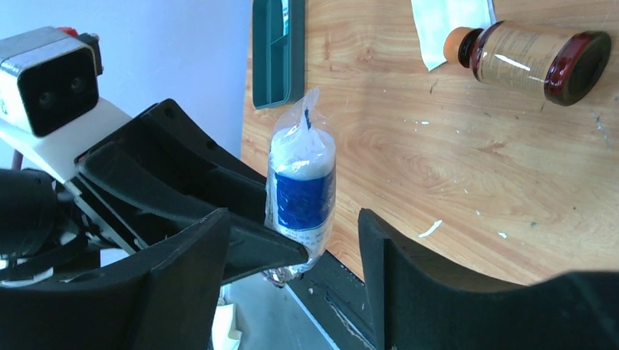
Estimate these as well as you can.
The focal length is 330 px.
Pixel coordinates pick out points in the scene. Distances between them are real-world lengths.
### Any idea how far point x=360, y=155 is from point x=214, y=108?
48.5 centimeters

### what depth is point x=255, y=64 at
63.8 centimeters

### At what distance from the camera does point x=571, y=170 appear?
22.6 centimeters

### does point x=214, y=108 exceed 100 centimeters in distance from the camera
no

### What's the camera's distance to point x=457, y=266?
8.5 centimeters

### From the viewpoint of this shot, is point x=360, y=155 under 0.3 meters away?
no

